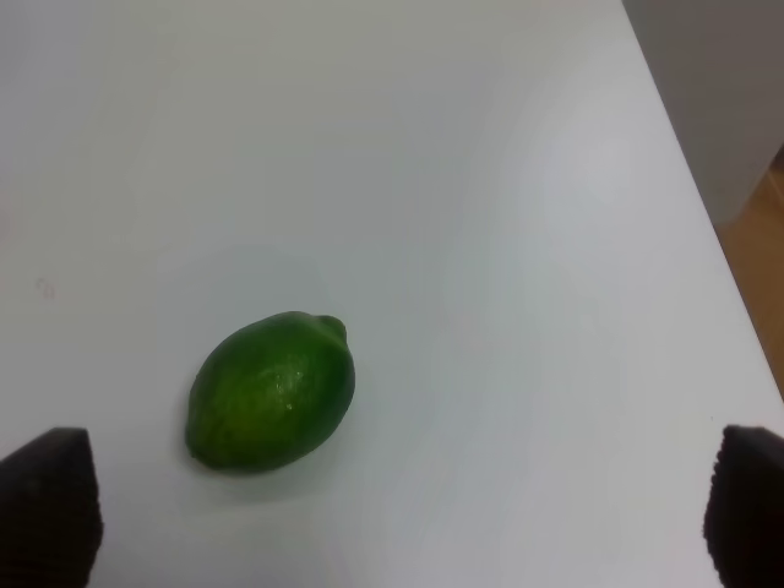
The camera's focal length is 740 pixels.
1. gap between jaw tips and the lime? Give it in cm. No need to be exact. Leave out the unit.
22
